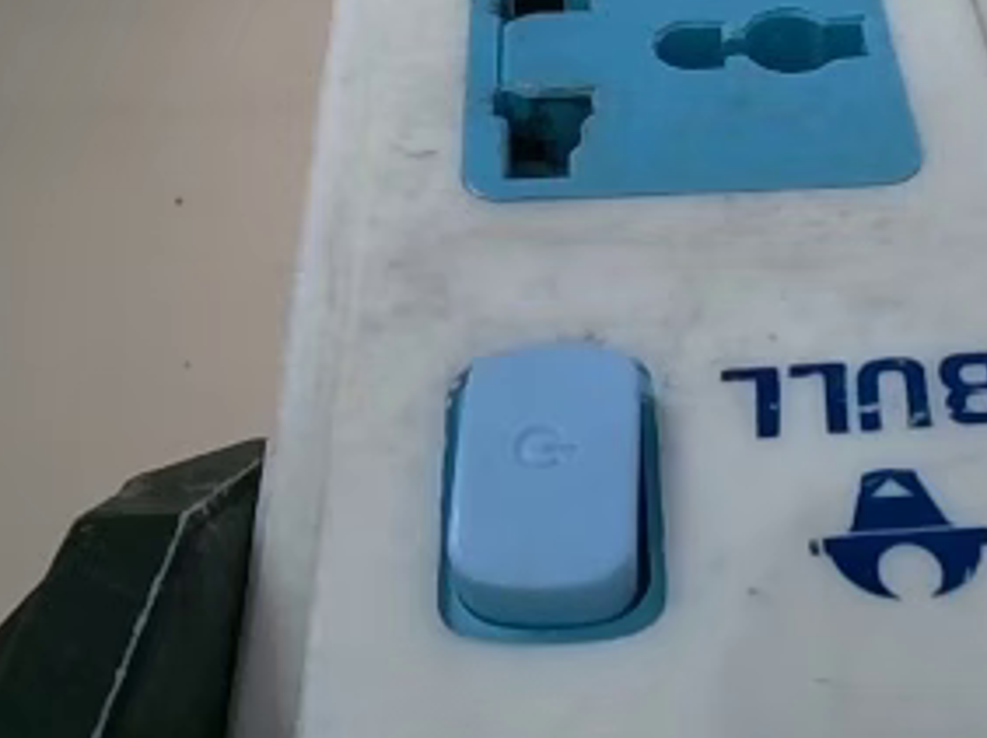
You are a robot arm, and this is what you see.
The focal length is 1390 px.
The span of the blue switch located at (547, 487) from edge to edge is 12 millimetres.
